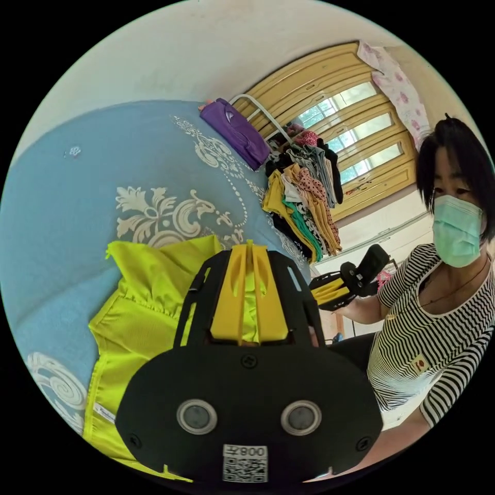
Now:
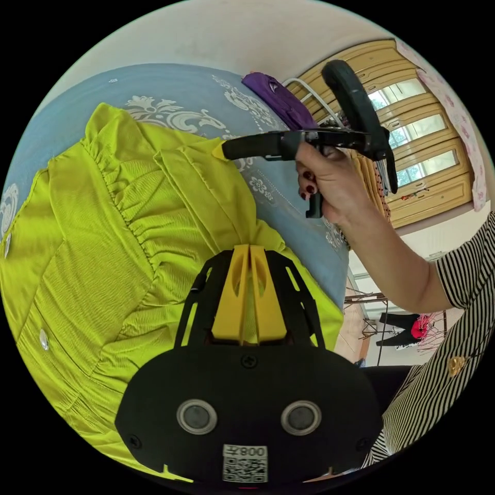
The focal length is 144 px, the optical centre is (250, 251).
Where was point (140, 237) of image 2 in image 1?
hidden
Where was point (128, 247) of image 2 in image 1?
hidden
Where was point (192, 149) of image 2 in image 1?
hidden
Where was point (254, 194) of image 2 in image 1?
hidden
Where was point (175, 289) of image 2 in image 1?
hidden
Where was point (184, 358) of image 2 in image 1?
on the gripper
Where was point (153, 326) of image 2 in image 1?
hidden
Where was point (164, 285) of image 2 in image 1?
hidden
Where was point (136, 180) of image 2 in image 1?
hidden
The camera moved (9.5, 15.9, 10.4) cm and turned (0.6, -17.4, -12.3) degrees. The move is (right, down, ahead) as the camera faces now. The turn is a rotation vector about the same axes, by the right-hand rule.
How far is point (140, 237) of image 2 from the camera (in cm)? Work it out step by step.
Same point in image 1: hidden, so can't triangulate
Estimated depth ≈ 11.6 cm
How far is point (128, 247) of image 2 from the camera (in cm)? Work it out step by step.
Same point in image 1: hidden, so can't triangulate
Estimated depth ≈ 10.8 cm
